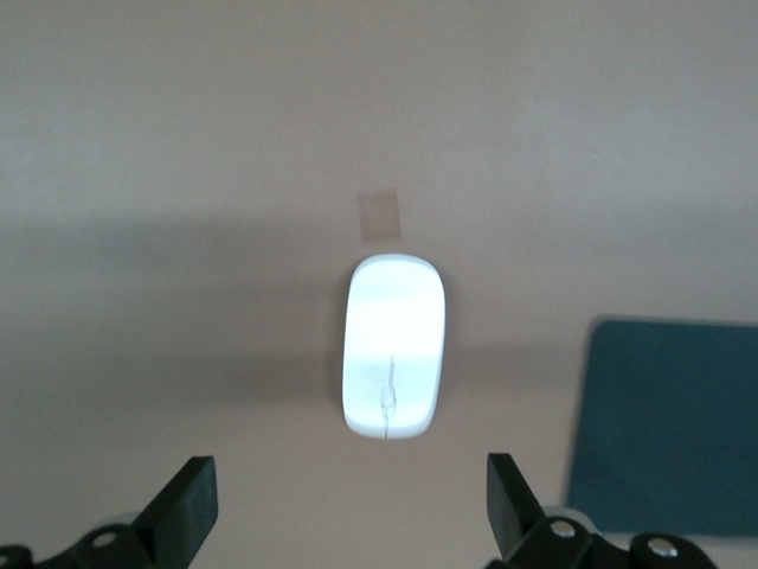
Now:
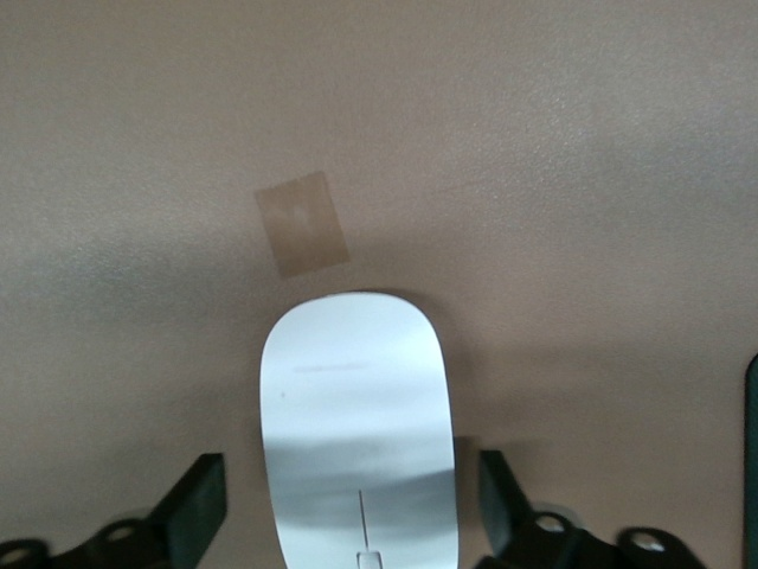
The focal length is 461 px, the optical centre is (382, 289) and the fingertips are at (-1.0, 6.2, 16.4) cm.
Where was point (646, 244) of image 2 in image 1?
[553, 259]
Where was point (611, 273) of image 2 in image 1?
[534, 271]
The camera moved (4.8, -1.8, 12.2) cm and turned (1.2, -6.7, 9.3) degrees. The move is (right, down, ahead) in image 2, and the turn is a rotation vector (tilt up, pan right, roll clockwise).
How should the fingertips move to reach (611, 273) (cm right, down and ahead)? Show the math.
Same point in image 1: (534, 271)
Lens distortion: small, but the point shifts too little to triangulate reliably
Depth by eye ≈ 14.6 cm
Right of the camera = (x - centre x) × depth / focal length = (611 - 382) × 14.6 / 461 = 7.3 cm
Down from the camera = (y - centre y) × depth / focal length = (273 - 289) × 14.6 / 461 = -0.5 cm
From the fingertips = (right, down, depth) - fingertips = (7.3, -0.5, 14.6) - (-1.0, 6.2, 16.4) = (8.3, -6.7, -1.8) cm
Between the fingers? no
